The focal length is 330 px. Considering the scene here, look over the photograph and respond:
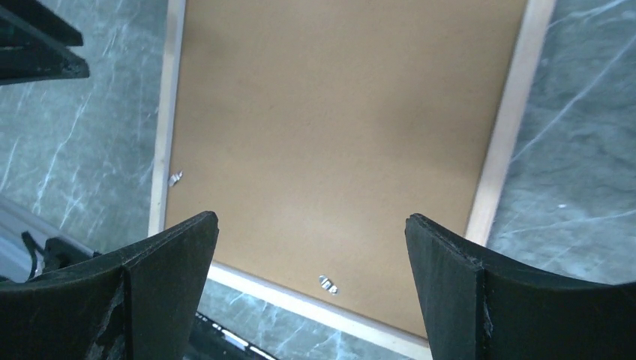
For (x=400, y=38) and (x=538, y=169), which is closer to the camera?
(x=538, y=169)

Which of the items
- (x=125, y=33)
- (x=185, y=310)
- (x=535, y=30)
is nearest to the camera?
(x=185, y=310)

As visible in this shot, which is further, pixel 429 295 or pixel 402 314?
pixel 402 314

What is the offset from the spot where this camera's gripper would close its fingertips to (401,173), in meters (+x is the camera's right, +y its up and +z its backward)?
(0.072, 0.023, -0.130)

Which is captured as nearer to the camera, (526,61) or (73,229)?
(526,61)

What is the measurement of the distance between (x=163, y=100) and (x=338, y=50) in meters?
0.195

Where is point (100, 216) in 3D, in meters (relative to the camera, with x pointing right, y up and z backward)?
(-0.295, -0.050, -0.424)

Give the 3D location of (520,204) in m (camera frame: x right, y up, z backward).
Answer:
(0.154, -0.020, -0.254)

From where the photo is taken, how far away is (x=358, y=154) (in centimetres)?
28.6

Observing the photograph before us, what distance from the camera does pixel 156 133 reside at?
374mm

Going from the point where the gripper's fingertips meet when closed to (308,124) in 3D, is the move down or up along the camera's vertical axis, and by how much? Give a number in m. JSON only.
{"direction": "up", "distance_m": 0.068}

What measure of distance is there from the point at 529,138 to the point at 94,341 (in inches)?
11.05

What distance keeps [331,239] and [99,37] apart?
0.370 m

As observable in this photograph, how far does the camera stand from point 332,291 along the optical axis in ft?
1.004

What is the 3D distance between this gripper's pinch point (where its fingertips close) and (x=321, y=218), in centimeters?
15.5

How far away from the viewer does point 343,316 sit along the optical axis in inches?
11.81

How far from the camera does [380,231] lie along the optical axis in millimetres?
287

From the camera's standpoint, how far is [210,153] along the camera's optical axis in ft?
1.110

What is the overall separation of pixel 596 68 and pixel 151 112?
0.419 m

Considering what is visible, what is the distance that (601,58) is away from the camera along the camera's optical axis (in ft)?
0.743

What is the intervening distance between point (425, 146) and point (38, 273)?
1.809 ft

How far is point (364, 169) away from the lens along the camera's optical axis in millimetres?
286

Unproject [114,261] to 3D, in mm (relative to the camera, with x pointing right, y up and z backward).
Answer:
(-57, -22, -87)

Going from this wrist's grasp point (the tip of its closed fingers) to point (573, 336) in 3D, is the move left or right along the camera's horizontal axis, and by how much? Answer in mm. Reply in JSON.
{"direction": "right", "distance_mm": 47}

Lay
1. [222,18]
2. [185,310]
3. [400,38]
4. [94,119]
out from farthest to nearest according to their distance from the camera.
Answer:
1. [94,119]
2. [222,18]
3. [400,38]
4. [185,310]

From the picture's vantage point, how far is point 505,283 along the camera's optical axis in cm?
6.8

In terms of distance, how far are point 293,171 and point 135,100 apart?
22.3 centimetres
